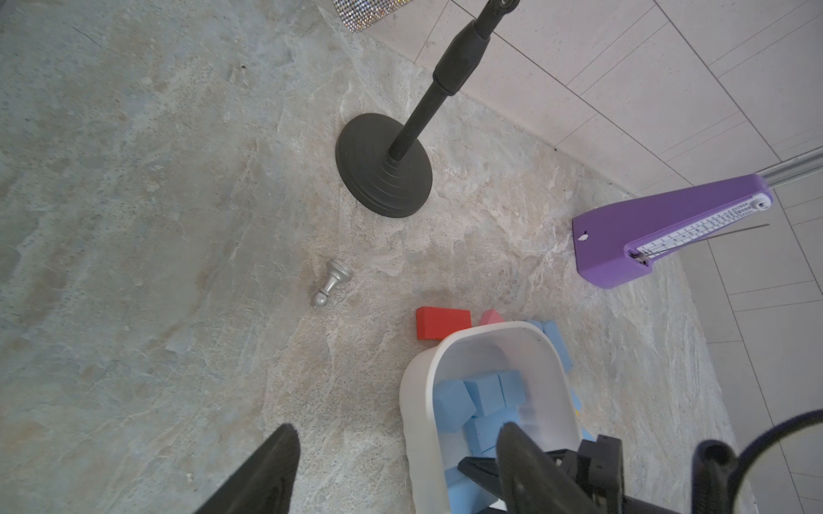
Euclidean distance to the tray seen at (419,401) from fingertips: 12 cm
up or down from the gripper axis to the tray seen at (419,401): down
